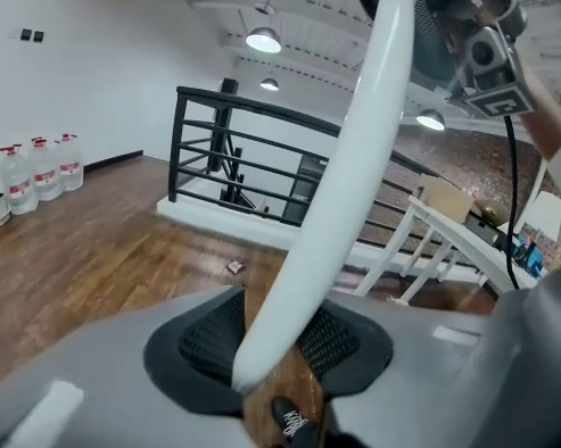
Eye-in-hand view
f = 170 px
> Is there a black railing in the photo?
Yes, there is.
> distance camera point [207, 238]
In cm, please.
122.8 centimeters
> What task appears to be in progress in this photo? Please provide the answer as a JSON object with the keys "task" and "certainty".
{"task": "holding or moving a long white object with the gripper", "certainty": "low"}
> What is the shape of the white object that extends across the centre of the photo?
It is long and slender, with a rounded lower end.
> Check: point [175, 122] nearer than 200 centimeters to camera?
Yes
> What is the distance between the camera and the spot at [237, 266], in cm?
108.4 centimeters
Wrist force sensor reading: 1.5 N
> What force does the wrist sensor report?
1.5 N
